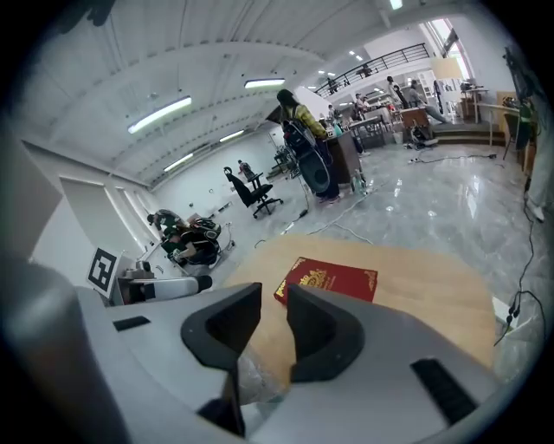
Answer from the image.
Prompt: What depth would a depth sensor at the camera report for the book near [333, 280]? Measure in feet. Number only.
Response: 1.1

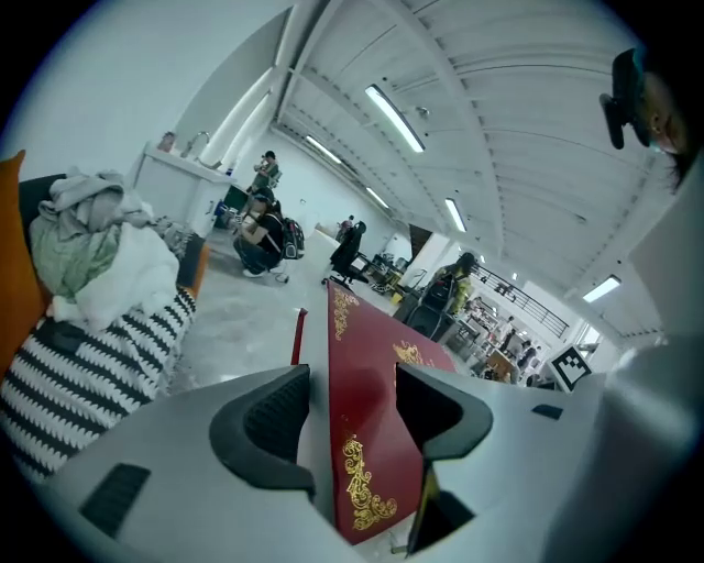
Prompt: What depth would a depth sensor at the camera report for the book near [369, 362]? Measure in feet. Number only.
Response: 0.3

